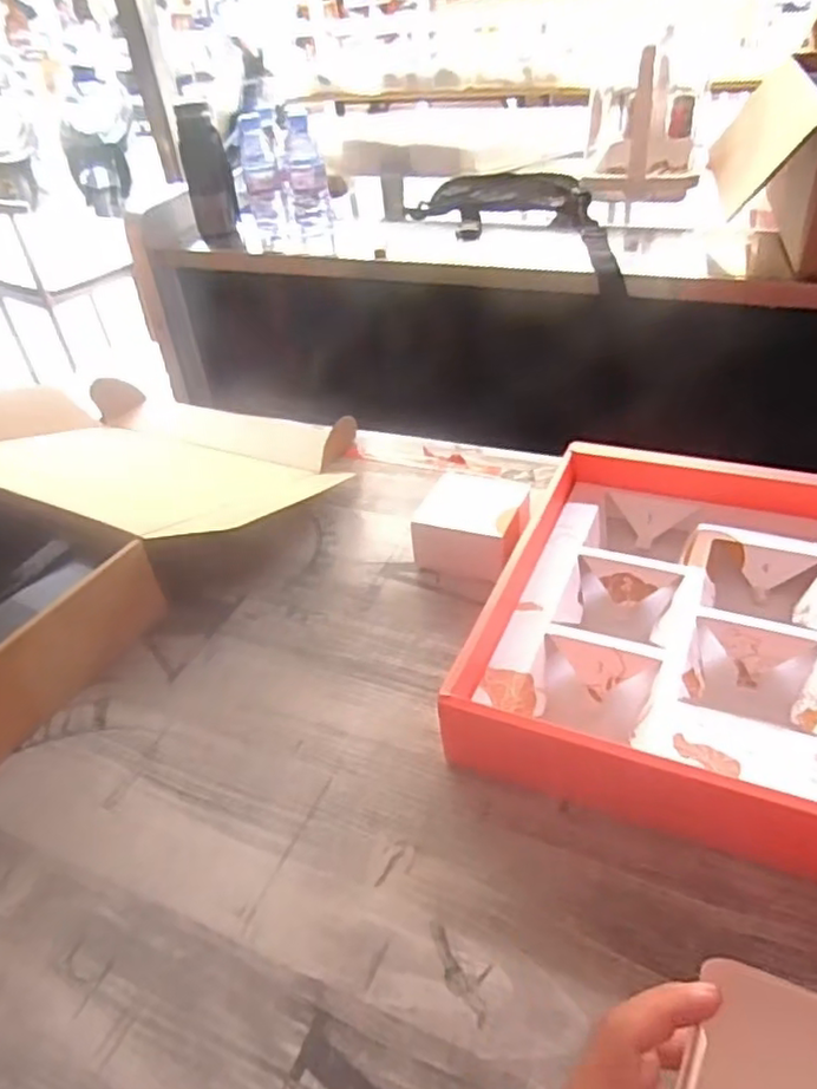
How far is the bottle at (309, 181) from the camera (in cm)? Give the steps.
Edge pixels: (295, 110), (320, 254)
Actual size ≈ 24.7 cm
Size in pixels = √((320 - 295)² + (254 - 110)²) = 146 px
Focal length ≈ 740 px
Depth = focal length × actual size / size in pixels = 740 × 24.7 / 146 = 125.2 cm
